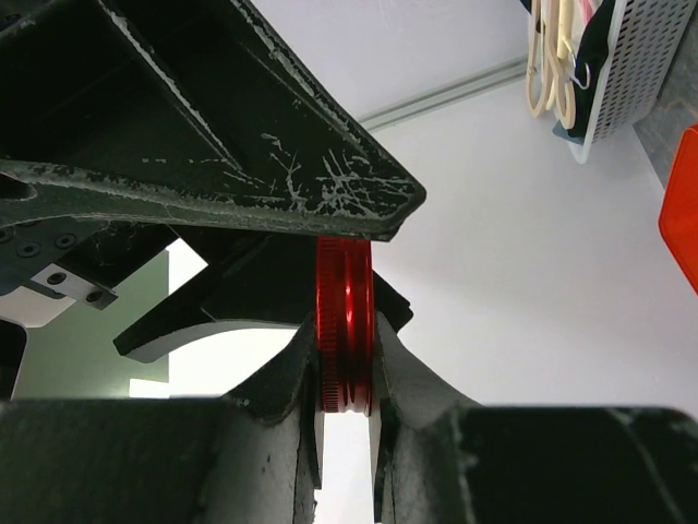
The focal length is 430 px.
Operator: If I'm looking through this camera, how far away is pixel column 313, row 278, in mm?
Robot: 178 mm
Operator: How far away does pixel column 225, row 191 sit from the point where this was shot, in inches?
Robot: 3.4 in
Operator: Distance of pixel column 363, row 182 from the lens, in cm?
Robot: 8.5 cm
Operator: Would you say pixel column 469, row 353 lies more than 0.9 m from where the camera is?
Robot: Nope
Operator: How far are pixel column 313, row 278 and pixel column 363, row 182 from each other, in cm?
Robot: 9.8 cm
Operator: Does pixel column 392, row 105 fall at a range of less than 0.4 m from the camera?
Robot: Nope
